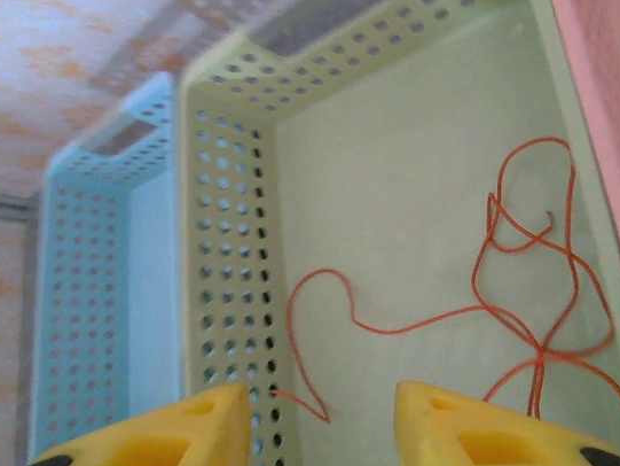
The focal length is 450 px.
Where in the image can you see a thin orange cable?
(538,239)

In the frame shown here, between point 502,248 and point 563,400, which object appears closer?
point 563,400

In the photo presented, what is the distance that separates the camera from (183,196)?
10.72 inches

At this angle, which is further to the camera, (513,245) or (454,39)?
(454,39)

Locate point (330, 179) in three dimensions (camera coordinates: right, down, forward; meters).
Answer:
(0.014, -0.036, 0.302)

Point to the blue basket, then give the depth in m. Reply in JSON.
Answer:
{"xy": [97, 308], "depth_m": 0.425}

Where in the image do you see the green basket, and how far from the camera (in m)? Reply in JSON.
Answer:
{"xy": [224, 250], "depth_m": 0.292}

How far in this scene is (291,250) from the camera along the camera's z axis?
0.316 metres

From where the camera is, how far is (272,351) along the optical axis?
293mm

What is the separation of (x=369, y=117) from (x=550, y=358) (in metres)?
0.173

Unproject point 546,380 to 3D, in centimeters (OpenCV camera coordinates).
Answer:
(10.9, 6.8, 20.4)

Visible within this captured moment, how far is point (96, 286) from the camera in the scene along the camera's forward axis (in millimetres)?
429

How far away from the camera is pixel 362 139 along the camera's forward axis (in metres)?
0.289

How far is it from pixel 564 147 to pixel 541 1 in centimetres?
8.3

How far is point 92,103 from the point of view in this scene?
478 mm

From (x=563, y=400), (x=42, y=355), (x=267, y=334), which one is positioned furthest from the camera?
(x=42, y=355)

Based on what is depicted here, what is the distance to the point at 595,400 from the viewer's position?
0.627ft

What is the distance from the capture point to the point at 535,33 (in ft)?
0.744

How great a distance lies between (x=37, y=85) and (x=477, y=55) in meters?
0.412

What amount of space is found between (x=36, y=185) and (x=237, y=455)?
2.267 ft
